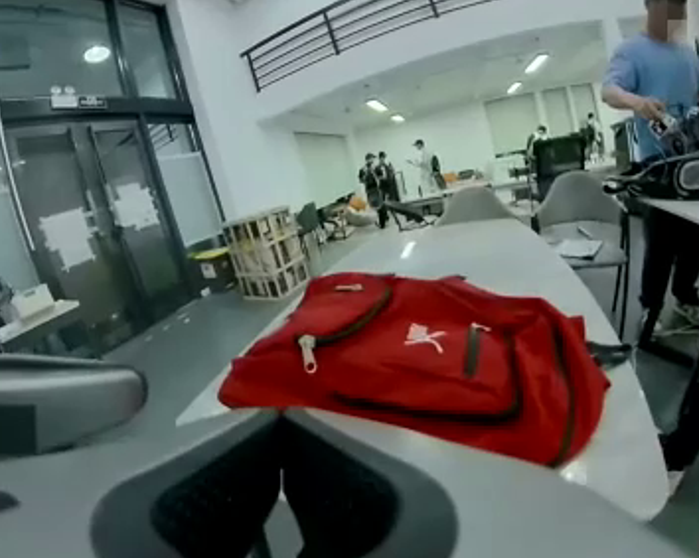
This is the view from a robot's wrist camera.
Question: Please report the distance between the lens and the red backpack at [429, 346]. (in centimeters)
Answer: 36 cm

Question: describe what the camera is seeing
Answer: A red backpack lies on a white table in a bright indoor workspace, with dark gripper parts in the foreground and several people in the background.

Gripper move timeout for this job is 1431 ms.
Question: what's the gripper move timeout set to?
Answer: The gripper move timeout is set to 1431 ms.

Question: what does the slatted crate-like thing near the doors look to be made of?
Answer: Wood, by the look of it

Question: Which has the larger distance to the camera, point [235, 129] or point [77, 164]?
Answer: Point [235, 129]

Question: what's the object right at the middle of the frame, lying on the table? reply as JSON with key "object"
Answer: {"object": "red backpack"}

